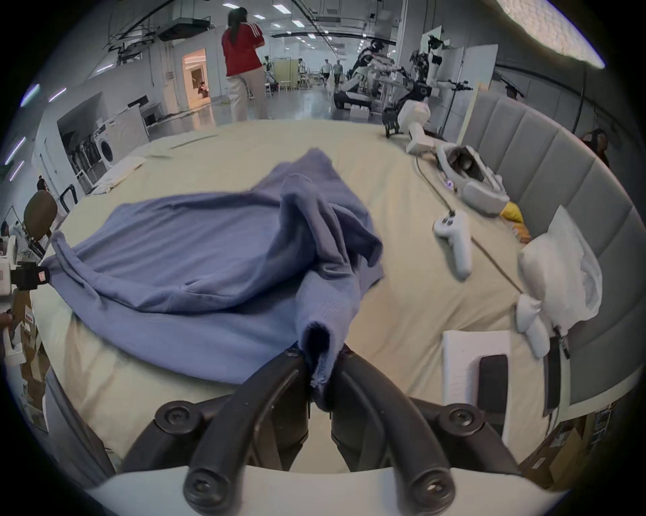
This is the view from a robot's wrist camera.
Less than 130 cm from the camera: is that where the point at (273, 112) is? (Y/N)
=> N
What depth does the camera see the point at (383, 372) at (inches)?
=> 6.9
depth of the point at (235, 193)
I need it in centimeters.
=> 28.4
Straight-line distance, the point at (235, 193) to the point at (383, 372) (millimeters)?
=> 330
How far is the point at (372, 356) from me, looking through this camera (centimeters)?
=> 18.6
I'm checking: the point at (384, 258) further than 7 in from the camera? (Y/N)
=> Y
